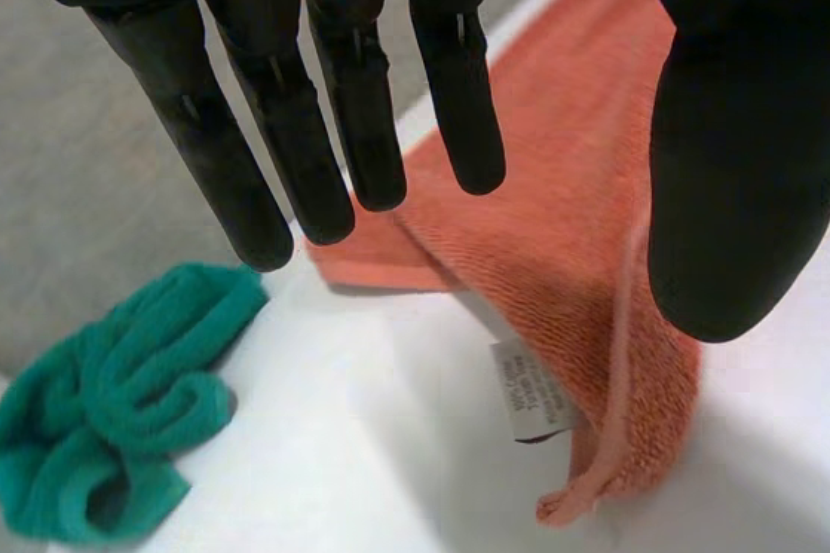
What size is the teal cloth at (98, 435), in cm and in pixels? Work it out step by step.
Real span ≈ 22.9 cm
Edges: (39, 538), (199, 265)
Span in the image = √((199 - 39)² + (538 - 265)²) = 316 px
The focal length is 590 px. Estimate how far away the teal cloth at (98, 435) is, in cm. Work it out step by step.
Depth = focal length · real span / span in the image = 590 · 22.9 / 316 = 42.8 cm
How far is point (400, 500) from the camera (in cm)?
22.6
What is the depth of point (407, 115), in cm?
67.2
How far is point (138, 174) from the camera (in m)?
0.59
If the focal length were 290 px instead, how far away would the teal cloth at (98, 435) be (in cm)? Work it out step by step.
Depth = focal length · real span / span in the image = 290 · 22.9 / 316 = 21.0 cm
